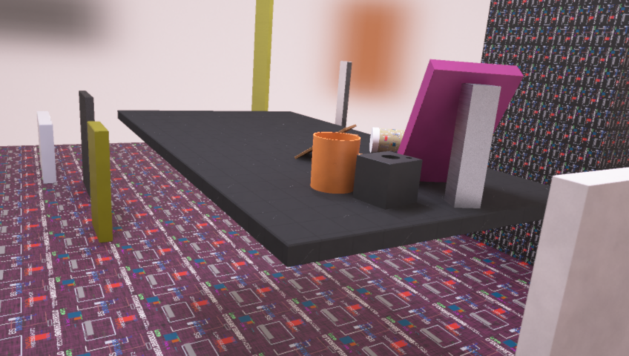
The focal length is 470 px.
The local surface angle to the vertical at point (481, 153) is 0 degrees.
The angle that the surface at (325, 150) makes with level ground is 89 degrees.
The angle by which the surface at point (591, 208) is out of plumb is 0 degrees.
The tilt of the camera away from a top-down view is 75 degrees.
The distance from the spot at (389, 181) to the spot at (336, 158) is 4 inches.
